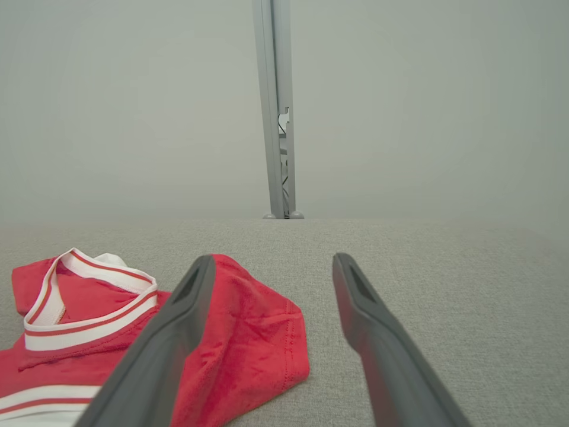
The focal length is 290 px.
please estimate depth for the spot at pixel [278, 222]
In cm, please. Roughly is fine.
~47 cm
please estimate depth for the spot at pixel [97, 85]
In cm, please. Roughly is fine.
~69 cm
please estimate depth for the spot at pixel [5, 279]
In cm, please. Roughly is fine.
~34 cm
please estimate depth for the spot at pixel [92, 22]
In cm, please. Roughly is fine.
~64 cm
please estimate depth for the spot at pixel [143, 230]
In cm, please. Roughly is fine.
~46 cm
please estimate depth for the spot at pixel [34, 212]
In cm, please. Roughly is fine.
~85 cm
